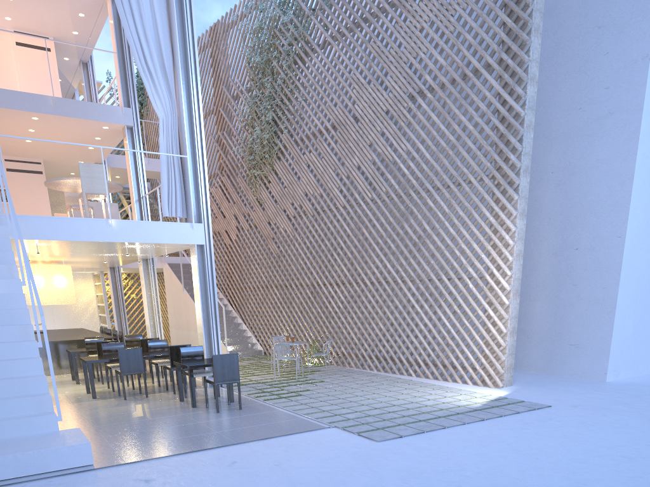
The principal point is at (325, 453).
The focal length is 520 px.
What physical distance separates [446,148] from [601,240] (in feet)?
5.07

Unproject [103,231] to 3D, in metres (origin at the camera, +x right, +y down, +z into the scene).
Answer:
(-1.70, -1.71, 4.02)

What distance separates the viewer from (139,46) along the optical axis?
395 centimetres

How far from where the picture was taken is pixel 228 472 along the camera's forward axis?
2519mm

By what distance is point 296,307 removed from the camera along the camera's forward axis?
21.2ft

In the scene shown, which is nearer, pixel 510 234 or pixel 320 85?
pixel 510 234

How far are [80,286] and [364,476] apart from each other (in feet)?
27.7

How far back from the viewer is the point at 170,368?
4.52m

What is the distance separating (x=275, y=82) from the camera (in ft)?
19.5

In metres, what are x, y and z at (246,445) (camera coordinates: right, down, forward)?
(-0.45, -0.04, 2.97)

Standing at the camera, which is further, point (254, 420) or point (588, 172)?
point (588, 172)

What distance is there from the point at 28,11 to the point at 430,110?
178 inches

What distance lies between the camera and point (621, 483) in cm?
226

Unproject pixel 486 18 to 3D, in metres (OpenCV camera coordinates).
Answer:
(1.20, -3.25, 3.89)

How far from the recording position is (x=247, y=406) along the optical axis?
13.0 feet

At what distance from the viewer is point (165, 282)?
8.01 m

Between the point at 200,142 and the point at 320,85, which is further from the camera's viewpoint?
the point at 320,85

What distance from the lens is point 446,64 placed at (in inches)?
166

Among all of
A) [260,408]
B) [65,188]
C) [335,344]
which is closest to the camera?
[260,408]

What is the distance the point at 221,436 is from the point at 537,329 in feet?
11.8

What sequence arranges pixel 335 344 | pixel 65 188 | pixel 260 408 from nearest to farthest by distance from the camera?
pixel 260 408
pixel 65 188
pixel 335 344

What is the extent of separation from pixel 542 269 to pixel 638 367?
129 cm

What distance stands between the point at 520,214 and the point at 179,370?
295 cm
